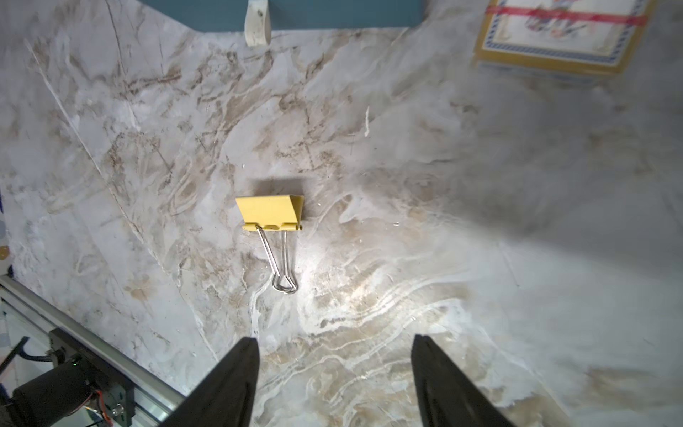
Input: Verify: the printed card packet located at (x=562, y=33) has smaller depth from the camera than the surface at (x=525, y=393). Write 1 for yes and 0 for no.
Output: 1
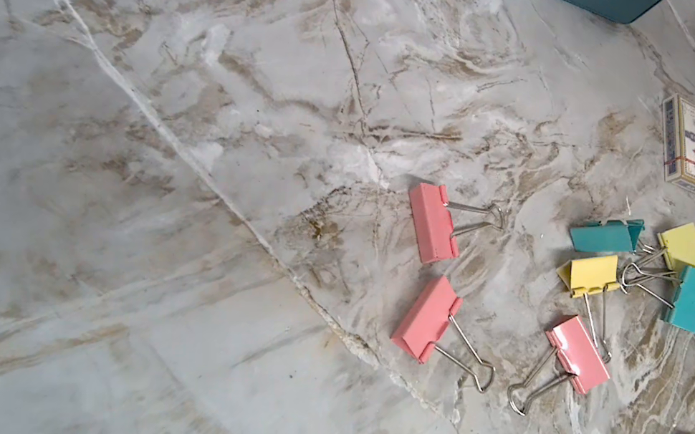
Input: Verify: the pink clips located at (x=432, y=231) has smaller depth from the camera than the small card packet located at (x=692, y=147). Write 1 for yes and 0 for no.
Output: 1
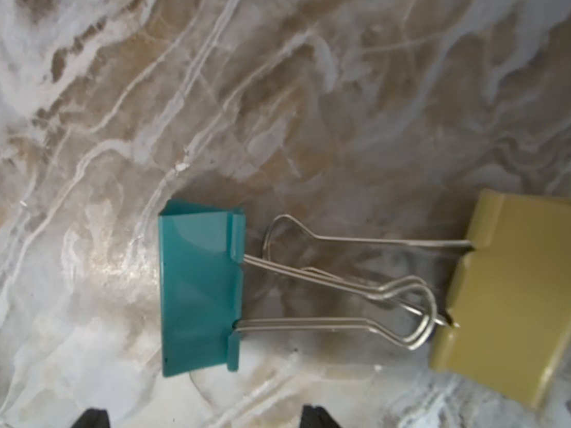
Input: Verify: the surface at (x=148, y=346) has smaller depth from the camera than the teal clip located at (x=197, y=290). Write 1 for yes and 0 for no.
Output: 0
